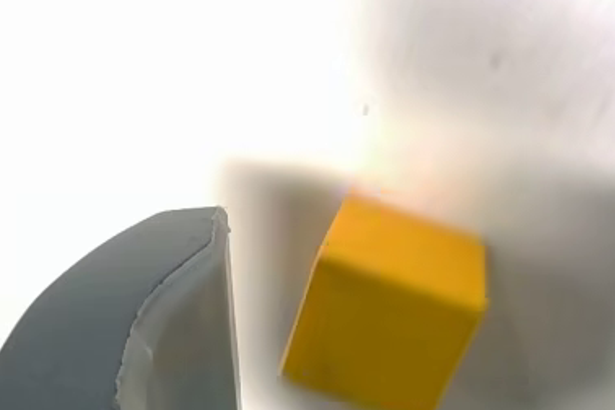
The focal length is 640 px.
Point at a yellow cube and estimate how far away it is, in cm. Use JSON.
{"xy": [384, 306], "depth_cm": 14.9}
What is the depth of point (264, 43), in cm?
17.0
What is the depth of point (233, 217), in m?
0.197
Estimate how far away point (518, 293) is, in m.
0.178
